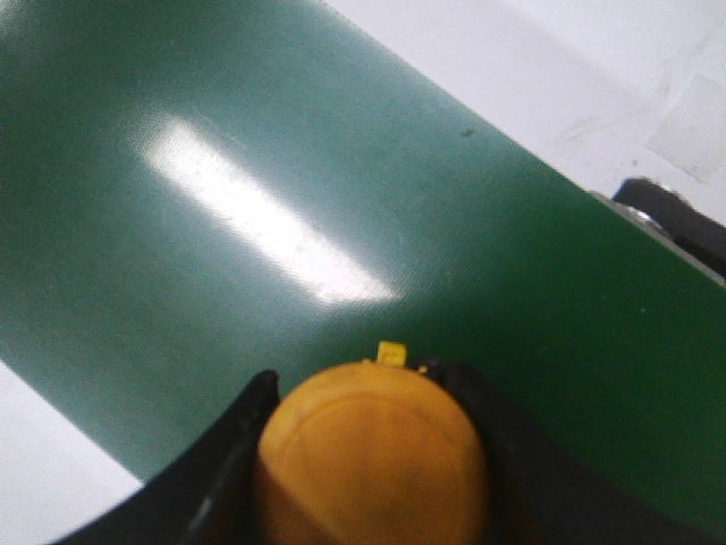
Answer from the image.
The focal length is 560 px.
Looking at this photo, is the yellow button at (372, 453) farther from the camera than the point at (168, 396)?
no

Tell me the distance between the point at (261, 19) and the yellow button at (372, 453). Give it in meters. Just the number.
0.140

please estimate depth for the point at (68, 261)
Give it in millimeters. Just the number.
170

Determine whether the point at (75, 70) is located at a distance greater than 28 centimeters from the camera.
no

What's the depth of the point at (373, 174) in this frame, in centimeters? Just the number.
16.8

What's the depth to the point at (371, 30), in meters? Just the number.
0.251

